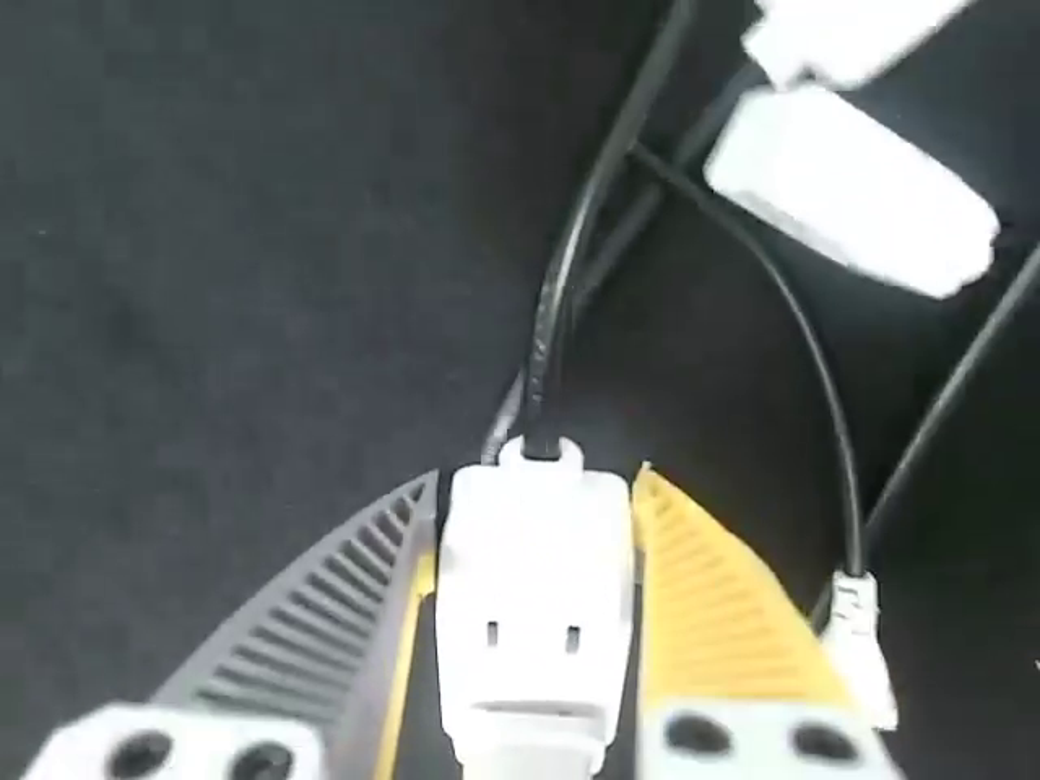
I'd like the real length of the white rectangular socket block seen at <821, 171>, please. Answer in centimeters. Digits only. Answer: 5.8
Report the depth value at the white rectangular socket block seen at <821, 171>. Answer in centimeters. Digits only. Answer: 13.1
